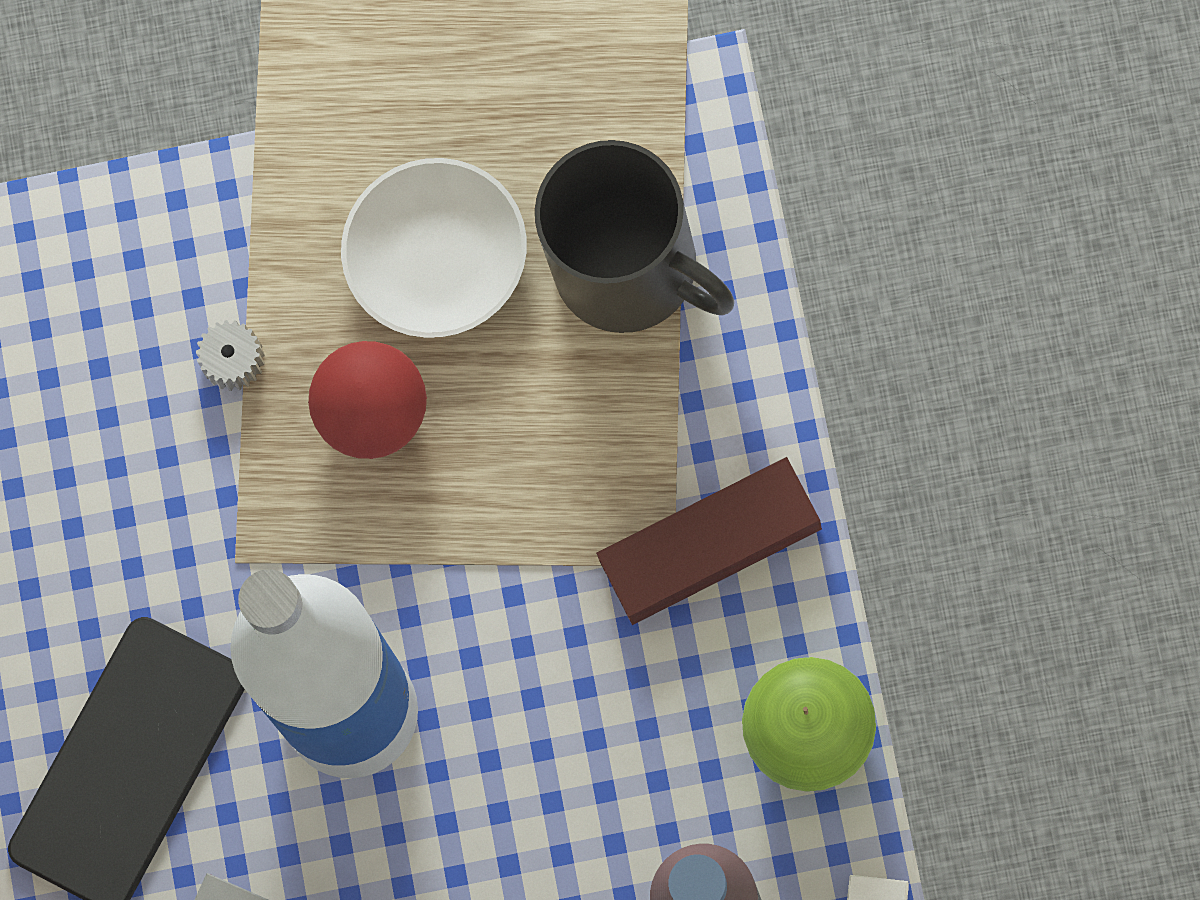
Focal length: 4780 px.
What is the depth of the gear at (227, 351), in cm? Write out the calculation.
Real span ≈ 3.9 cm
Opposite edges: (212, 328), (249, 384)
Apparent span = √((249 − 212)² + (384 − 328)²) = 67 px
Depth = focal length × real span / apparent span = 4780 × 3.9 / 67 = 278.2 cm
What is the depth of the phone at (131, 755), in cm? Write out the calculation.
Real span ≈ 15.8 cm
Opposite edges: (60, 887), (194, 640)
Apparent span = √((194 − 60)² + (887 − 640)²) = 281 px
Depth = focal length × real span / apparent span = 4780 × 15.8 / 281 = 268.8 cm
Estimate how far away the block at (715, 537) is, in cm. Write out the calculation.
Real span ≈ 12.0 cm
Opposite edges: (614, 588), (805, 492)
Apparent span = √((805 − 614)² + (588 − 492)²) = 214 px
Depth = focal length × real span / apparent span = 4780 × 12.0 / 214 = 268.0 cm
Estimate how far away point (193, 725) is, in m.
2.69
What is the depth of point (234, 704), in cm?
269.2
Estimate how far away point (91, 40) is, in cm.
375.1
